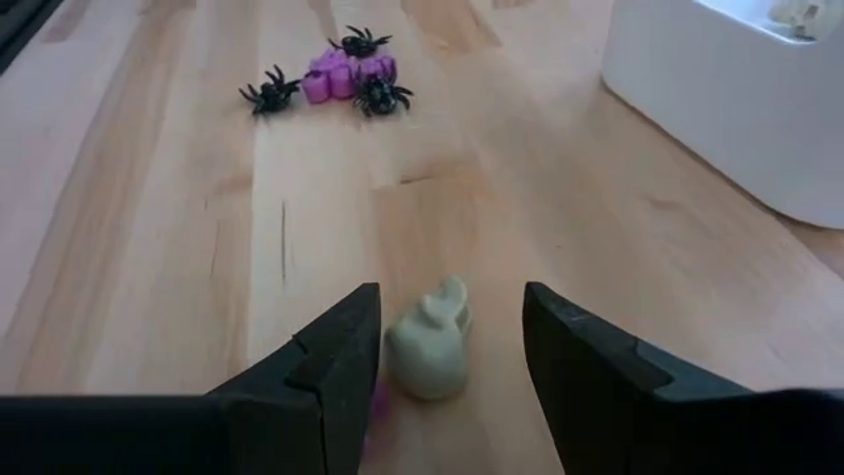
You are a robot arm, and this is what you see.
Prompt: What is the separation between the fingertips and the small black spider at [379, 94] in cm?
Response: About 12.5 cm from the small black spider at [379, 94].

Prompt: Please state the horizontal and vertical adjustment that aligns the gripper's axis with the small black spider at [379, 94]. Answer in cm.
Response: In gripper coordinates, pointing the fingers straight at the small black spider at [379, 94] calls for a shift of 2.9 cm to the left and 4.6 cm up.

